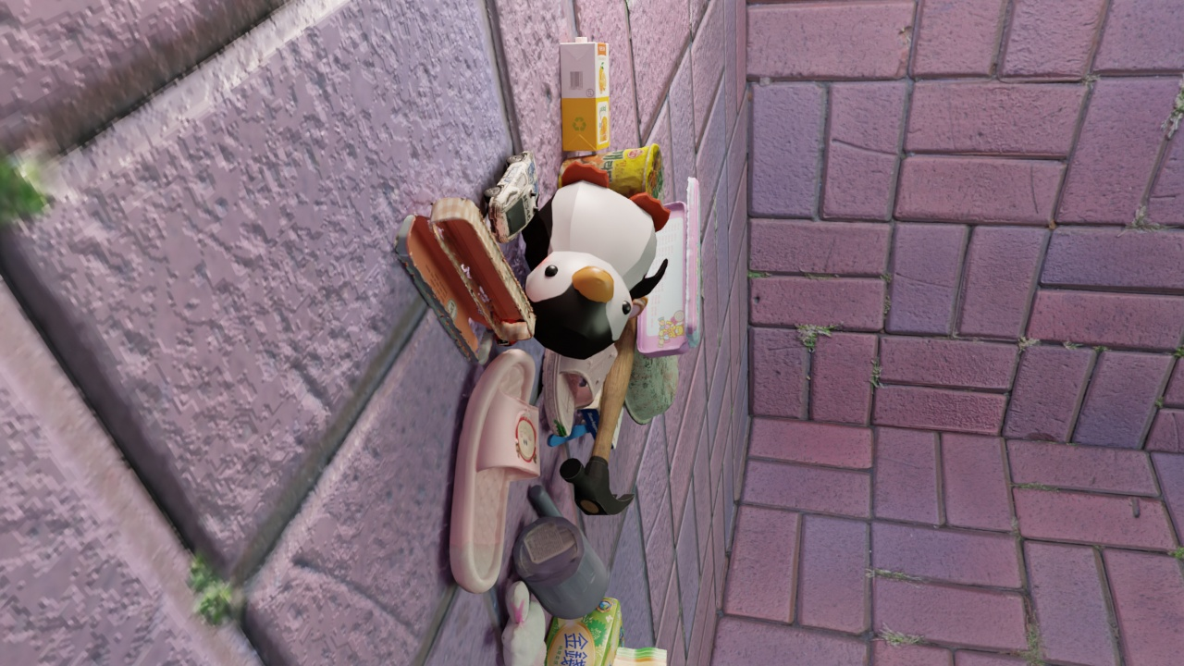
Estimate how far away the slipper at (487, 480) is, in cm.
76.1
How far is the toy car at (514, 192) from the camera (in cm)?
78.6
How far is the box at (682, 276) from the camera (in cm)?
109.5
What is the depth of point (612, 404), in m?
1.049
